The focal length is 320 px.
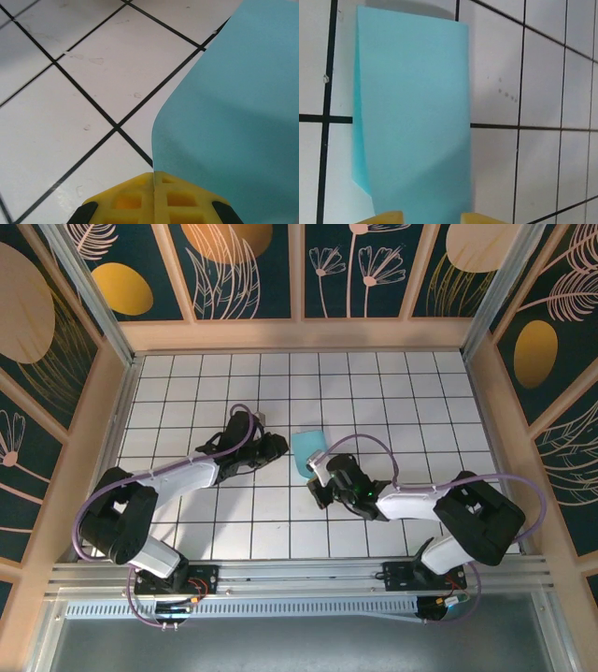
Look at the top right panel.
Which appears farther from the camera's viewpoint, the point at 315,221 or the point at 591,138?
the point at 591,138

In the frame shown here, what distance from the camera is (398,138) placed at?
19.3 centimetres

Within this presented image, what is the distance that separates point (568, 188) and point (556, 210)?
4.2 cm

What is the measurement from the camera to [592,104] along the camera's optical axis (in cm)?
46.7

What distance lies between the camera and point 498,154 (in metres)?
0.285

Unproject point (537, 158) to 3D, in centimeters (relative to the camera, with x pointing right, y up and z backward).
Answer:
(9.5, -4.9, -34.3)

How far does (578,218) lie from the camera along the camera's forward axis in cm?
43.9

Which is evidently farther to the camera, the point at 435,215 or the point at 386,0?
the point at 435,215

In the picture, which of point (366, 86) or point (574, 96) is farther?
point (574, 96)

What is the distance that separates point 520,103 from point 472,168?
92mm

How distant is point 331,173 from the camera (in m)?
0.165

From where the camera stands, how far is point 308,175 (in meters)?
0.155

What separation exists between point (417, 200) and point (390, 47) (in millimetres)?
99

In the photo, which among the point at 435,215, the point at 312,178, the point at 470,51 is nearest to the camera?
the point at 312,178

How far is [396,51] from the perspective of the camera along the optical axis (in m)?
0.191

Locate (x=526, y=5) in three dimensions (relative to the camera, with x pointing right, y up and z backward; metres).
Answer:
(0.077, 0.105, -0.316)

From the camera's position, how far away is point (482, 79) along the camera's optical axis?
0.868ft

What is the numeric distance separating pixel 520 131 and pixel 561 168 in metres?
0.111

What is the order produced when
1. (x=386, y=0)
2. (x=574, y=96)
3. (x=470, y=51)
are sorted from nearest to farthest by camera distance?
(x=386, y=0)
(x=470, y=51)
(x=574, y=96)

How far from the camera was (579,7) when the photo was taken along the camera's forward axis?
0.420m

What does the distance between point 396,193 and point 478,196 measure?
0.095 meters

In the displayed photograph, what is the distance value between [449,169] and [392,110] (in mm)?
66

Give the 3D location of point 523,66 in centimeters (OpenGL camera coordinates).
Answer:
(7.3, 4.4, -31.4)
